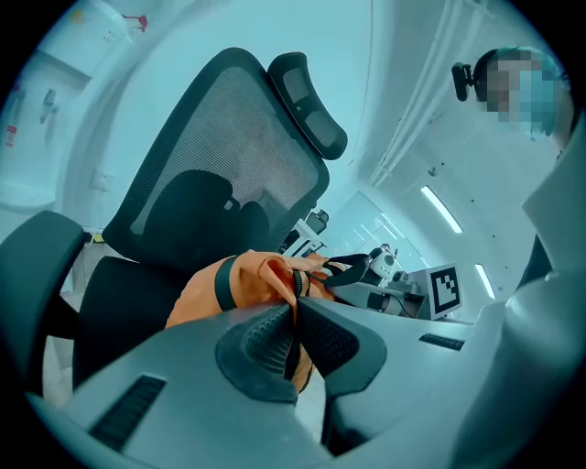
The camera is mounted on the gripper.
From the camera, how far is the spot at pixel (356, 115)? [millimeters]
1234 mm from the camera.
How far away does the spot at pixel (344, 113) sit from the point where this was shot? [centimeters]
108.4 cm or so.
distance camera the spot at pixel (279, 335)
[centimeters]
Looks like 8.3 cm.
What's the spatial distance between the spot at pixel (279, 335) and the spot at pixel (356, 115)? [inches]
Somewhere around 76.3 in.
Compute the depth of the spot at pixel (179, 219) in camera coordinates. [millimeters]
Its depth is about 258 mm.
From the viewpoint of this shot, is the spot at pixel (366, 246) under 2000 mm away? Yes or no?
No.
